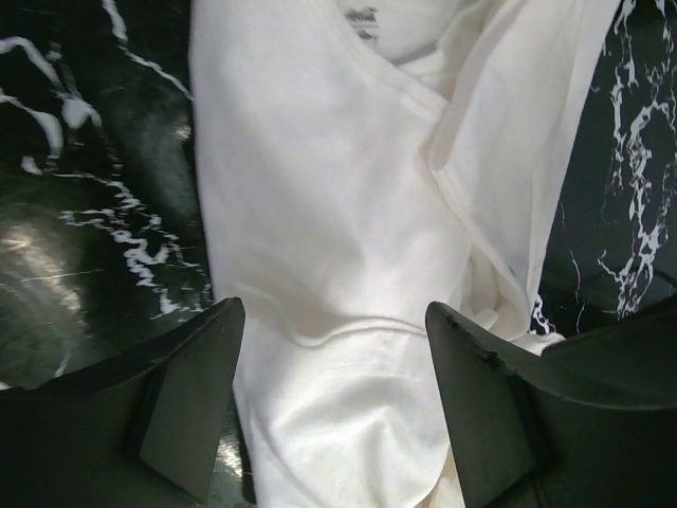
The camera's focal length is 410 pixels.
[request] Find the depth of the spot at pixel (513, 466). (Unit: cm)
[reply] roughly 7.8 centimeters
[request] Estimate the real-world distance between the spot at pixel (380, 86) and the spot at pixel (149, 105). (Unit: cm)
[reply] roughly 9.5 centimeters
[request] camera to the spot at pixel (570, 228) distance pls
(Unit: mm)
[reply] roughly 291 millimeters
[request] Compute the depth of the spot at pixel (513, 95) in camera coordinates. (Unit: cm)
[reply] roughly 19.6 centimeters
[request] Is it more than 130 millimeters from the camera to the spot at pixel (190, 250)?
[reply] yes
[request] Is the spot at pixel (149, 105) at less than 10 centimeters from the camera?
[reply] no
